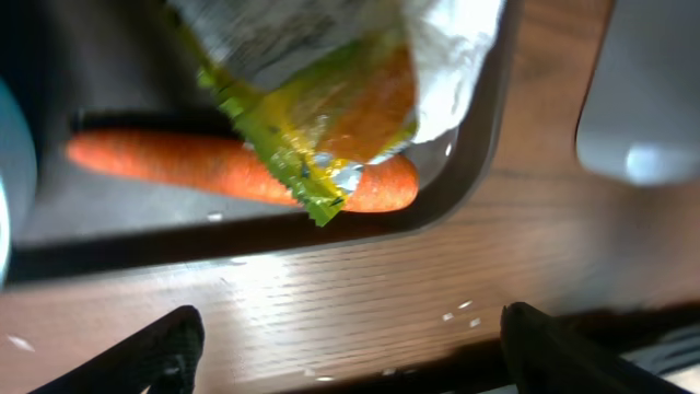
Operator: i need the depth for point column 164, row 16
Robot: Around 12.5 centimetres.
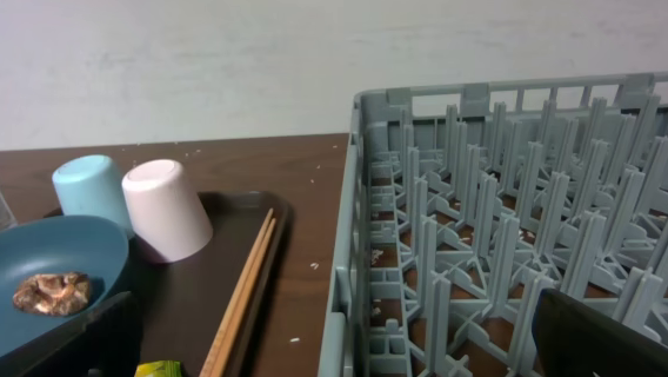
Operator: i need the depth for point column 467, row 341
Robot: Around 26.3 centimetres.
